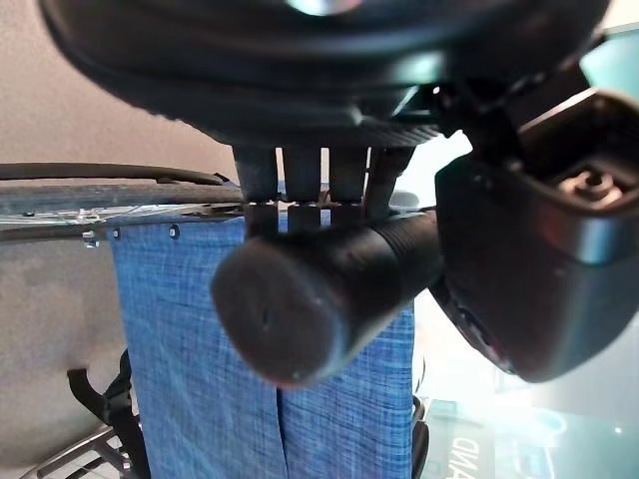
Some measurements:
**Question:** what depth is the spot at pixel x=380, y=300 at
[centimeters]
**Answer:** 6.4cm

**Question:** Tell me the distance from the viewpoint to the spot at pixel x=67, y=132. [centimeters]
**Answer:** 60.6cm

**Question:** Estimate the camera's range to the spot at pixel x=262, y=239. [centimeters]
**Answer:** 6.1cm

